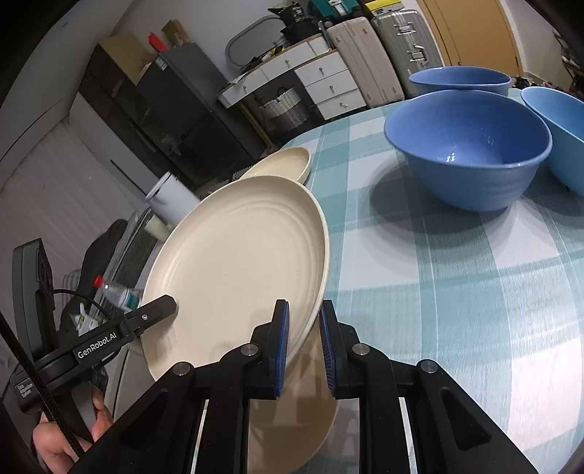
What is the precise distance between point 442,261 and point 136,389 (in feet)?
1.75

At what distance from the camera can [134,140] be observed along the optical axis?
174.7cm

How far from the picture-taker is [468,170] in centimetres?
10.6

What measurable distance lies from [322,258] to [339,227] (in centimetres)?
12.1

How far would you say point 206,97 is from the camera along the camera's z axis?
138.5 centimetres

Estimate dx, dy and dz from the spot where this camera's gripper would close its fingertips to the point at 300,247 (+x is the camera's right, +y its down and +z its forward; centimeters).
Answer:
(-0.2, -4.0, 3.1)

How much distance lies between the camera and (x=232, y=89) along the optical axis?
1.32 m

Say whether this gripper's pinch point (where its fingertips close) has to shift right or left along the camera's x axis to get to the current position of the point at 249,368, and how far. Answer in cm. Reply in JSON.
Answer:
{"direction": "left", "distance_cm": 2.0}

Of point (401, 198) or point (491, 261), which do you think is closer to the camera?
point (491, 261)

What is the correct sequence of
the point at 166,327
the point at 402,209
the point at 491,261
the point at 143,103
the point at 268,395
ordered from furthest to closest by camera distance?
the point at 143,103 > the point at 402,209 > the point at 166,327 > the point at 491,261 > the point at 268,395

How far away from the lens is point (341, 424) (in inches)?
5.07

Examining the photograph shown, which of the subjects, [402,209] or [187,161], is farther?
[187,161]

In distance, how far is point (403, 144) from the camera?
0.578 feet

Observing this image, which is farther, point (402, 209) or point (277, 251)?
point (402, 209)

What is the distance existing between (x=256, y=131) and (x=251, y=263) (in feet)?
6.61

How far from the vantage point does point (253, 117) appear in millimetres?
1640

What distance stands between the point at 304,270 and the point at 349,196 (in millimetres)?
162

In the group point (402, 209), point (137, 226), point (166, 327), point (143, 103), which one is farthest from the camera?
point (143, 103)

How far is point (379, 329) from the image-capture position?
6.40 inches

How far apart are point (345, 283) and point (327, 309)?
10.0 cm

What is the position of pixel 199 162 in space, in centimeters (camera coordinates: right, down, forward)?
(-103.4, -90.7, 195.2)

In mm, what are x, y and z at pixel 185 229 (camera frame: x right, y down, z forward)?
(-125, -25, 217)

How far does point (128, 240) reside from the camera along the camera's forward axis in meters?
1.18

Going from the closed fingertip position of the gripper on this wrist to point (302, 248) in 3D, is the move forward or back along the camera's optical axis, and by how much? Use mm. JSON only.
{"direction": "forward", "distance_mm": 30}

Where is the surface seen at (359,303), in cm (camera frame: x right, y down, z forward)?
(4.9, 4.4, 18.5)

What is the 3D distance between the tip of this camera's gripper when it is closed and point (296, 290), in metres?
0.02

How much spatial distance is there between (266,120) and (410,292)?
1.97 m
